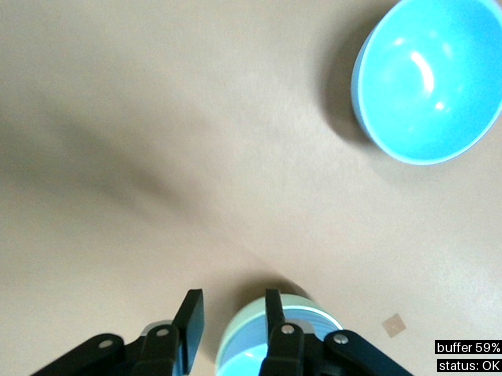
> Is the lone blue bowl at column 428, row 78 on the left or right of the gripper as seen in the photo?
right
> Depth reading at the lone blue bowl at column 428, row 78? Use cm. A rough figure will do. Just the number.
28
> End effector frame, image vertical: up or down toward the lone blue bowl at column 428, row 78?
up
